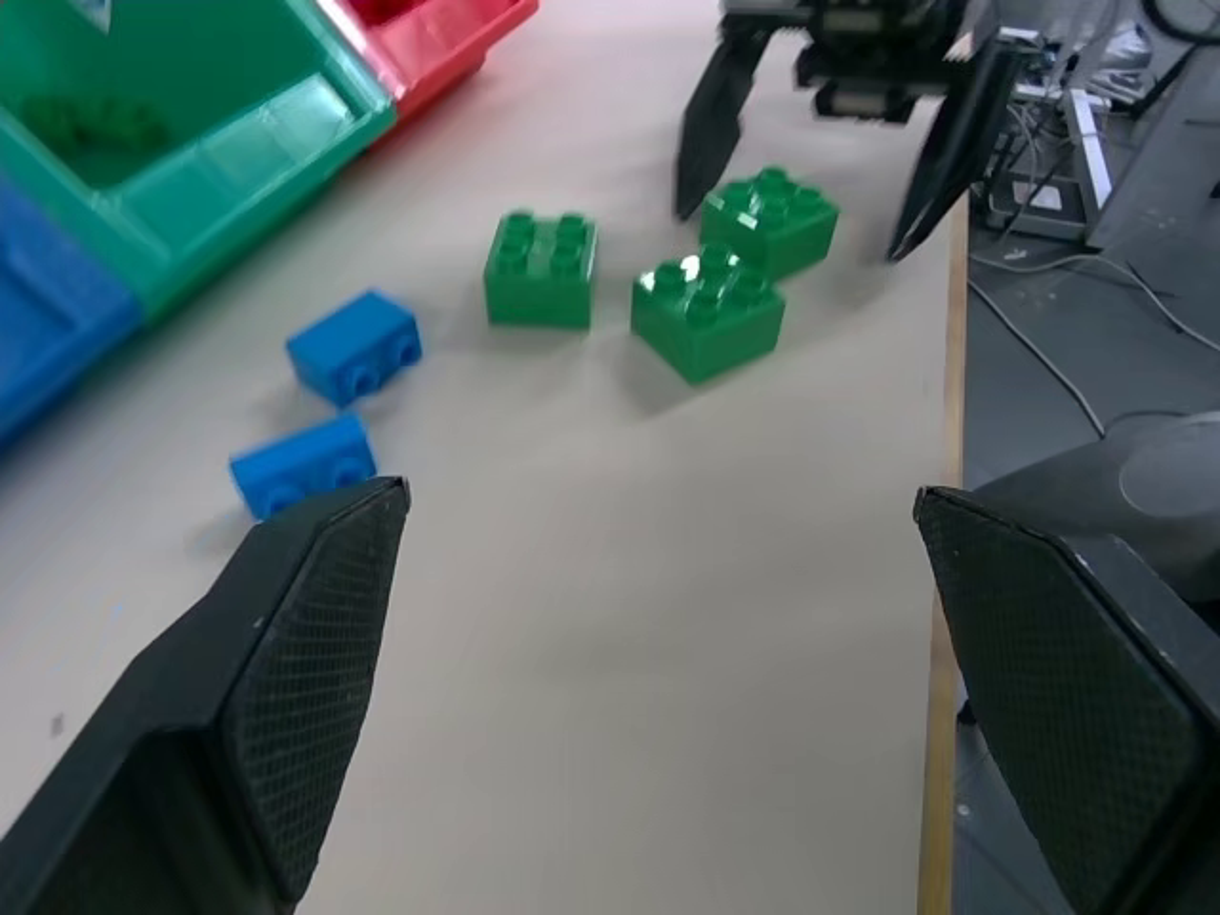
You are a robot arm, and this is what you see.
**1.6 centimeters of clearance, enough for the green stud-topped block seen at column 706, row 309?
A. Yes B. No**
B. No

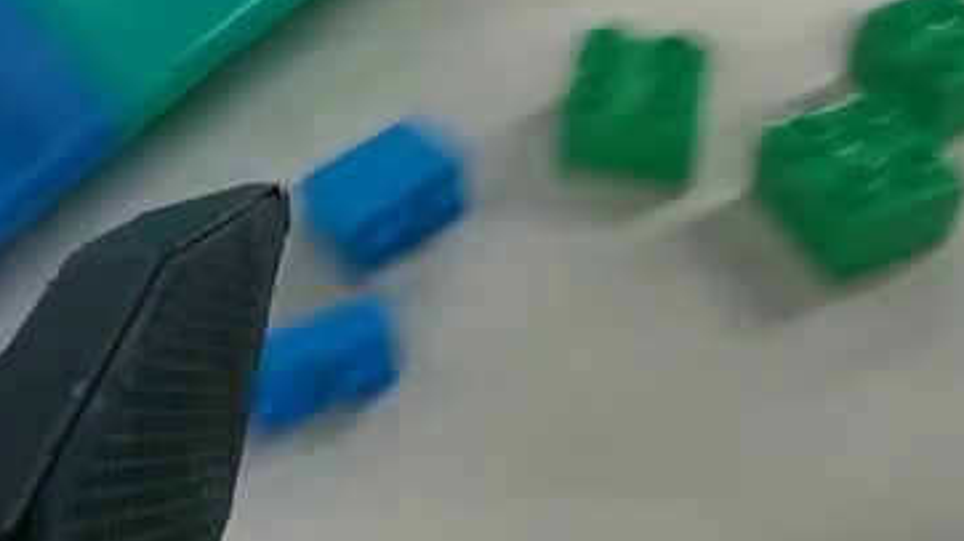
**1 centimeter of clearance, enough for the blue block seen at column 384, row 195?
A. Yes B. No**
B. No

